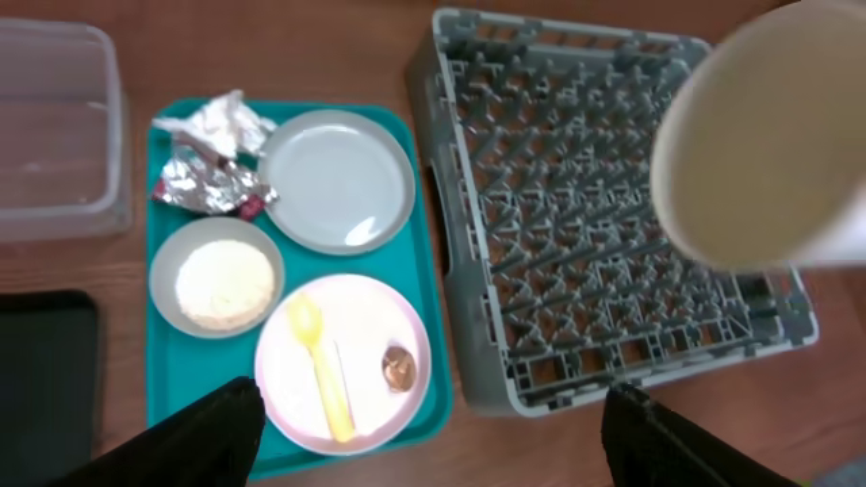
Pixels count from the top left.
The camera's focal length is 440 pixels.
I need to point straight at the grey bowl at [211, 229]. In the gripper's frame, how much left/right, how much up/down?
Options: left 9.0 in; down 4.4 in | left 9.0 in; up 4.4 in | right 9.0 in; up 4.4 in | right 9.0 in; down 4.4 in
left 9.0 in; down 4.4 in
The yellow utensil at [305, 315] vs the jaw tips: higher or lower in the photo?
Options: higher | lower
higher
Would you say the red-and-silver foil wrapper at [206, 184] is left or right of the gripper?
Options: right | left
left
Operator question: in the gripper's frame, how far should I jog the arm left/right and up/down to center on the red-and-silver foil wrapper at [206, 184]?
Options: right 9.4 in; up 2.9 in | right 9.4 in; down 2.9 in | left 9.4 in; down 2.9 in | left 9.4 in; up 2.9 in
left 9.4 in; down 2.9 in
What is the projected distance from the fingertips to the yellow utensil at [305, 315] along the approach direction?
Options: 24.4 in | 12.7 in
12.7 in
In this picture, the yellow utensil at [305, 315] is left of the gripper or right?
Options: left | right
left
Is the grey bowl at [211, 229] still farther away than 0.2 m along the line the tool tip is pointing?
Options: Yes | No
Yes
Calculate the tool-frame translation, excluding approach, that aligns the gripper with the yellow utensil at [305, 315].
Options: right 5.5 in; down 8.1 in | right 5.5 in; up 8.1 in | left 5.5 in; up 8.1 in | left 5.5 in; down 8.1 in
left 5.5 in; down 8.1 in
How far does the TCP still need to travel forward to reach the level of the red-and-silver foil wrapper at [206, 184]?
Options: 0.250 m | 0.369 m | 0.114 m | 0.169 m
0.369 m
